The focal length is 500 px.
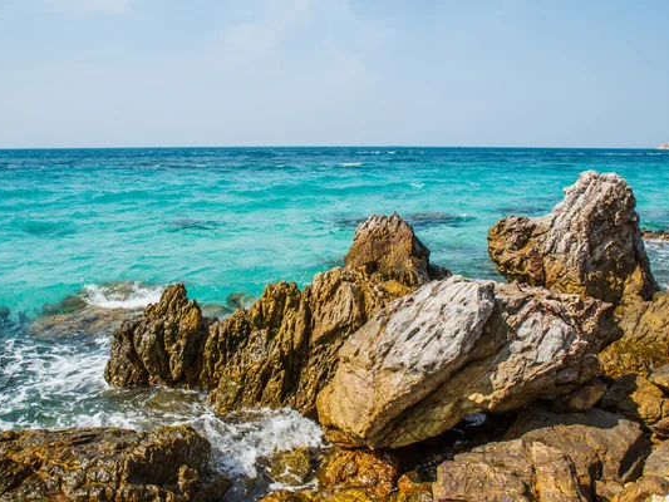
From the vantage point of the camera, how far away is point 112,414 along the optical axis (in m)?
8.85

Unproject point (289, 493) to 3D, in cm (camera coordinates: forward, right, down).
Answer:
(658, -59, 317)

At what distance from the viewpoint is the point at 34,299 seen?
15.1 meters

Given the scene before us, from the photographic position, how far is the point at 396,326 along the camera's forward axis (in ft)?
23.2

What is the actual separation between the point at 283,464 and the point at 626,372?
242 inches

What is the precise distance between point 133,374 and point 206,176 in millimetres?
45355

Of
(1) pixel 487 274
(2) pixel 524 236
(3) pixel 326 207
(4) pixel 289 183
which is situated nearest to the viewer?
(2) pixel 524 236

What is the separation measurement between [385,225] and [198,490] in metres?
7.85

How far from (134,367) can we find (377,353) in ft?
17.5

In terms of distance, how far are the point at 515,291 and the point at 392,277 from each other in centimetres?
429

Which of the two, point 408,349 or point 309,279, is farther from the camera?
point 309,279

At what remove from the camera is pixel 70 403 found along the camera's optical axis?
930cm

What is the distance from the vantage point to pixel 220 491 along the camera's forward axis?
22.1 ft

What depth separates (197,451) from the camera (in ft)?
22.7

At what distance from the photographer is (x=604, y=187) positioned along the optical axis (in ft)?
39.0

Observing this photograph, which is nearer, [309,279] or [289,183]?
[309,279]

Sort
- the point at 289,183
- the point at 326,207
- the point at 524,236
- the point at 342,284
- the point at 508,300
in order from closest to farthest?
1. the point at 508,300
2. the point at 342,284
3. the point at 524,236
4. the point at 326,207
5. the point at 289,183

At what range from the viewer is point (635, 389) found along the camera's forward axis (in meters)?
7.88

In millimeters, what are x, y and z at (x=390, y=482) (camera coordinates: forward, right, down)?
(6824, 765, 3136)

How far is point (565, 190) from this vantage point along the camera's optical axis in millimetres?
11947

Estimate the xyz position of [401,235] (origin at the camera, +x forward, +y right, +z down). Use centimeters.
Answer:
(1239, 164, -39)

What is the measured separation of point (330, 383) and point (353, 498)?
1923 millimetres

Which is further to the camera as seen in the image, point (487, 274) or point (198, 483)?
point (487, 274)
